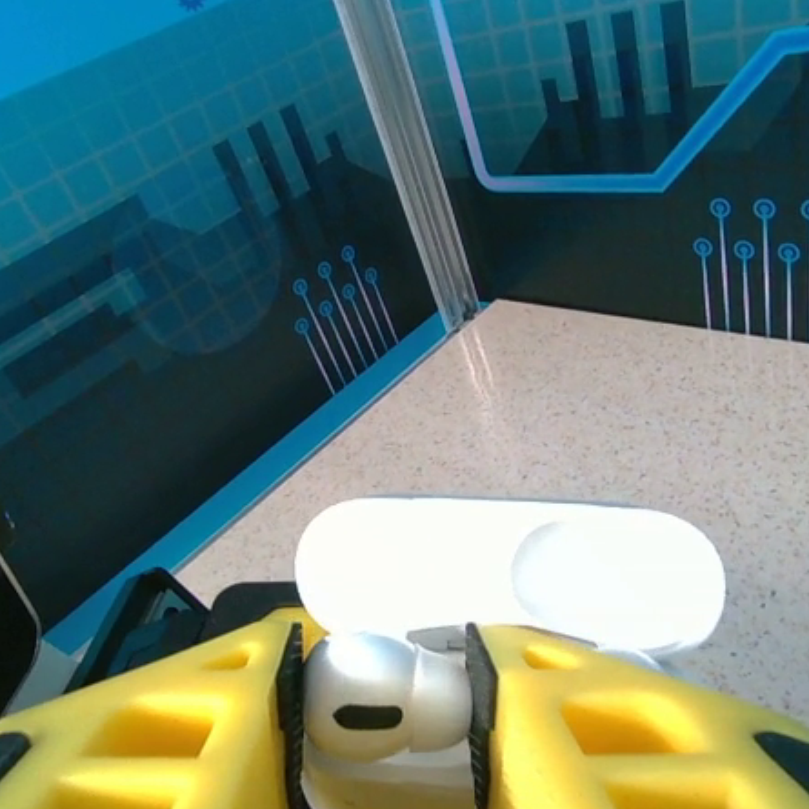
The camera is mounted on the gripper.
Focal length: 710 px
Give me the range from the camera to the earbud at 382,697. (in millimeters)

It's about 82mm away.

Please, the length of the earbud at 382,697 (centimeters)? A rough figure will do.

It measures roughly 2cm.

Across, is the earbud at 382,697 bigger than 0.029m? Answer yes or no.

No

